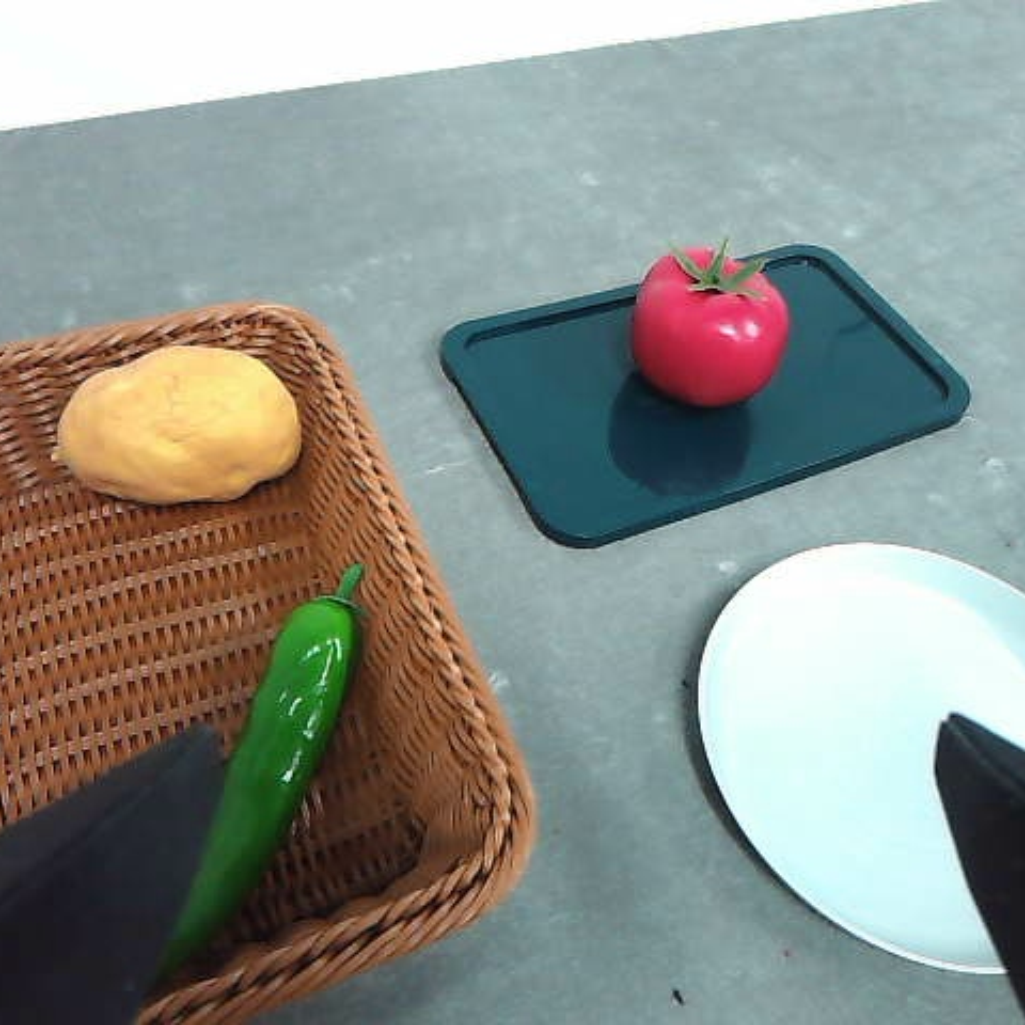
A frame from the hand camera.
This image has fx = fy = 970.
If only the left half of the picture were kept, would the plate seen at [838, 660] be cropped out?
yes
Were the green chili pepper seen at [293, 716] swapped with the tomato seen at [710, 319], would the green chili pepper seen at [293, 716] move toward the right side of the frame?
yes
